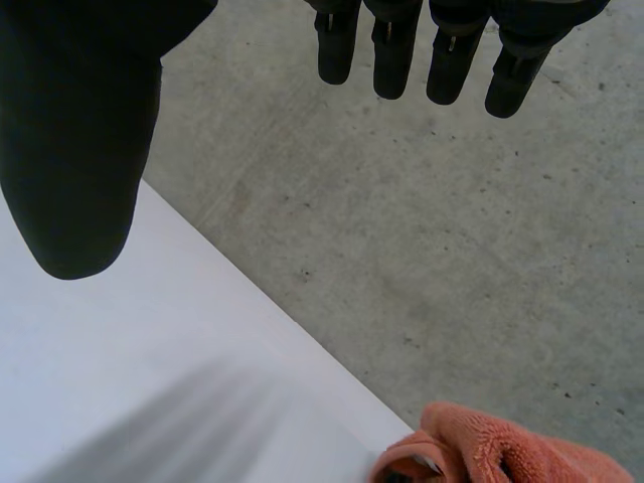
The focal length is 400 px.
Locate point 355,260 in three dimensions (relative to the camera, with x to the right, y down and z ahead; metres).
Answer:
(0.063, 0.037, 0.670)

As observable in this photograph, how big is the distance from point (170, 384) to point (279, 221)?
39.2cm

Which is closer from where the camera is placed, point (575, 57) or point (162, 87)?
point (575, 57)

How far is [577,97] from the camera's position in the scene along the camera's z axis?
59.7 cm

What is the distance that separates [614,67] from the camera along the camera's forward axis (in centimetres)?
58.6

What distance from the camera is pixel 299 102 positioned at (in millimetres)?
686

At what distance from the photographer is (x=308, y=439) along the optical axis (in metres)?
0.418

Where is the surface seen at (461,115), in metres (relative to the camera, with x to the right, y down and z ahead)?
(0.228, -0.197, 0.632)

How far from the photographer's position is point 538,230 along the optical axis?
24.01 inches

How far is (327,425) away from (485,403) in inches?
12.01

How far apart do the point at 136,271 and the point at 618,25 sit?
2.481 feet

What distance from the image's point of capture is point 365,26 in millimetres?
662

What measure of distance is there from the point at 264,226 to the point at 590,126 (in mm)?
540

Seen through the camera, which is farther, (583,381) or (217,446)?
(583,381)

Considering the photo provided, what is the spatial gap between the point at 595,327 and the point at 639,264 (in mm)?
113

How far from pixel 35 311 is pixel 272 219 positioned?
1.403 feet

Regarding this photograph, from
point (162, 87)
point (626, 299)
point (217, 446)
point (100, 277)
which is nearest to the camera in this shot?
point (217, 446)

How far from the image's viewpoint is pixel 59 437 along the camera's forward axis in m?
0.240

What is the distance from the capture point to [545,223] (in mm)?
608

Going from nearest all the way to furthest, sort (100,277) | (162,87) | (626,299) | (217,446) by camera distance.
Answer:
1. (217,446)
2. (100,277)
3. (626,299)
4. (162,87)

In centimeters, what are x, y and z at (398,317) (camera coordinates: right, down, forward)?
(13.3, 13.1, 65.6)

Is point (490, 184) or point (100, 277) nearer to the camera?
point (100, 277)

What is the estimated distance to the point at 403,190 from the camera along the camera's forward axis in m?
0.652
